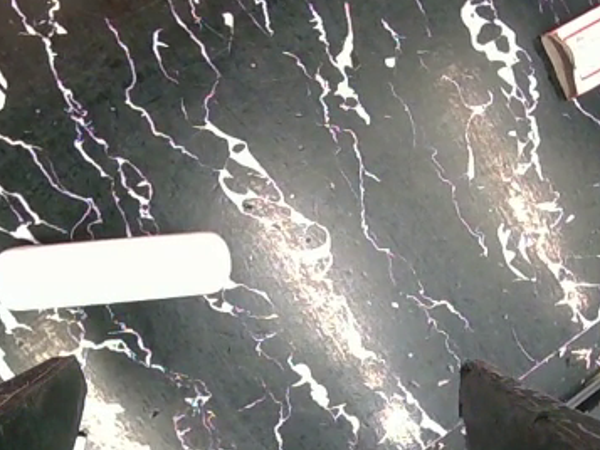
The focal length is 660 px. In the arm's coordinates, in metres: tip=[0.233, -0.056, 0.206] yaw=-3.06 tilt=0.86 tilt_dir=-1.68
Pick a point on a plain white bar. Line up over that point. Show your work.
Plain white bar: at (113, 269)
Spot straight below the gripper: (190, 319)
Offset right in the picture ≈ -0.038 m
Offset up in the picture ≈ 0.025 m
Picture right, in the arm's axes = (cos(yaw), sin(yaw)) = (cos(-3.06), sin(-3.06)) = (-0.997, -0.082)
Picture up, in the arm's axes = (-sin(yaw), cos(yaw)) = (0.082, -0.997)
Move = offset right × picture right + offset up × picture up = -0.038 × (-0.997, -0.082) + 0.025 × (0.082, -0.997) = (0.040, -0.022) m
New position = tip + move = (0.233, -0.056) + (0.040, -0.022) = (0.273, -0.078) m
Length of the move = √(0.040² + (-0.022)²) = 0.046 m
Lined up already (within 0.02 m)? 0.046 ≥ 0.02, so no
